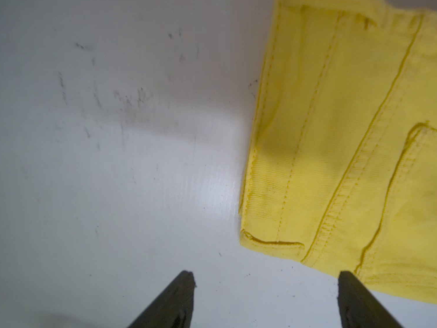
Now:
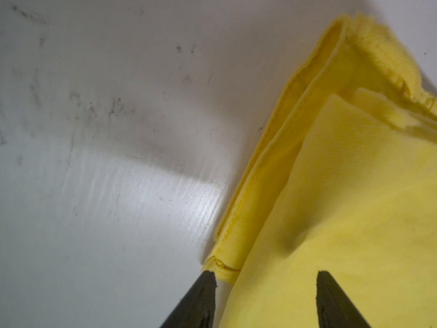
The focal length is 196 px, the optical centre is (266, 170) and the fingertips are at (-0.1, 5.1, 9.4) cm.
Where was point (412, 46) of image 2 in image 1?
out of view
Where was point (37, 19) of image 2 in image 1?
[89, 47]
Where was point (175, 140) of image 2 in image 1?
[185, 112]
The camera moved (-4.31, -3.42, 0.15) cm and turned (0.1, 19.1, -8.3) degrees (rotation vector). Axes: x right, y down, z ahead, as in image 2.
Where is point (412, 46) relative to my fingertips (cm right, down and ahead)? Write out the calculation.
Same point in image 1: out of view, so can't triangulate
Depth ≈ 12.8 cm
Right of the camera ≈ 9.6 cm
Down from the camera ≈ -7.6 cm
From the fingertips = (right, down, depth) − fingertips = (9.6, -7.6, 12.8) − (-0.1, 5.1, 9.4) = (9.7, -12.7, 3.4) cm
Between the fingers? no
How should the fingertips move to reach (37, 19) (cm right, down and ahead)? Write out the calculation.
Same point in image 1: (89, 47)
Lens distortion: small
Without the rotation = (89, 47) rotated by (-0.1, -19.1, 8.3) degrees = (-52, -57)
Parallax in x = -52 − 37 = -89 px
Pixels from centre = -52 − 266 = -318 px
Depth = (focal length × move right − pixels from centre × move ahead) ÷ parallax = (196 × (-4.31) − (-318) × 0.15) ÷ (-89) = (-844.76 − (-47.7)) ÷ (-89) = -797.06 ÷ (-89) = 9.0 cm
Right of the camera ≈ -10.5 cm
Down from the camera ≈ -6.5 cm
From the fingertips = (right, down, depth) − fingertips = (-10.5, -6.5, 9.0) − (-0.1, 5.1, 9.4) = (-10.4, -11.6, -0.4) cm
Between the fingers? no
